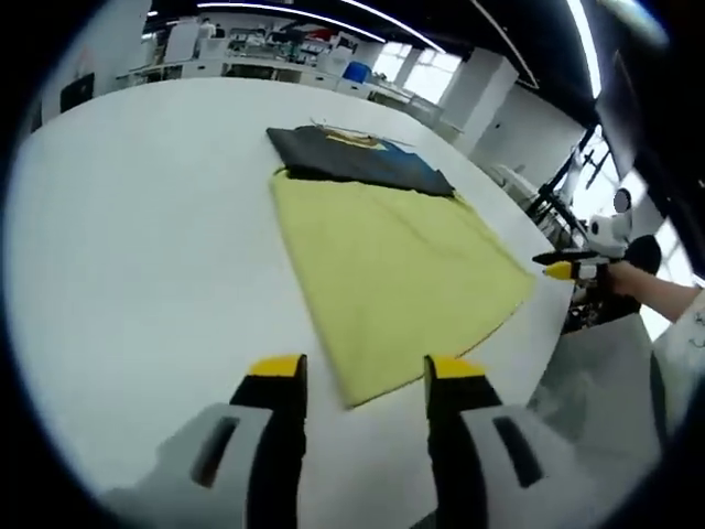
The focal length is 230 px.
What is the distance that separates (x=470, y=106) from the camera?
3.289 metres

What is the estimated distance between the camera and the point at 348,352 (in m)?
0.145

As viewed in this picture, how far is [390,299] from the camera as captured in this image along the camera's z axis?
0.190m

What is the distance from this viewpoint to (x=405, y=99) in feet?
8.203

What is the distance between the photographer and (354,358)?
0.471ft

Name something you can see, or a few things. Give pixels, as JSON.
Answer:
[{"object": "white table", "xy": [143, 243]}]

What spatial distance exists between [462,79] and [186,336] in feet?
16.998

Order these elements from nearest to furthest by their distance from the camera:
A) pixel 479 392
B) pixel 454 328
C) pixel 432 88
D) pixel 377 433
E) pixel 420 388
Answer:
pixel 479 392, pixel 377 433, pixel 420 388, pixel 454 328, pixel 432 88

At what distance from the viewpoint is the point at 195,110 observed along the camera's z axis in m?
0.312

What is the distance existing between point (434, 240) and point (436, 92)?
5.985m

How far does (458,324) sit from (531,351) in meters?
0.134

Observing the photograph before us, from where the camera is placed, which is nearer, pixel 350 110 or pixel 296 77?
pixel 350 110

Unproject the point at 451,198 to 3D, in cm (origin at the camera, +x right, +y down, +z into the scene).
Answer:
(16.4, -11.0, 40.1)

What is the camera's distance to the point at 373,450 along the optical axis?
0.105m

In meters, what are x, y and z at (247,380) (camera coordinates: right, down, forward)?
(-0.049, 0.052, 0.081)

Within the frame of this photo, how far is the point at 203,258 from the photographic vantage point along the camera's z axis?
0.478ft

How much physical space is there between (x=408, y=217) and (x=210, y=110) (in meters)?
0.448

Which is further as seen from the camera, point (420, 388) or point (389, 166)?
point (389, 166)
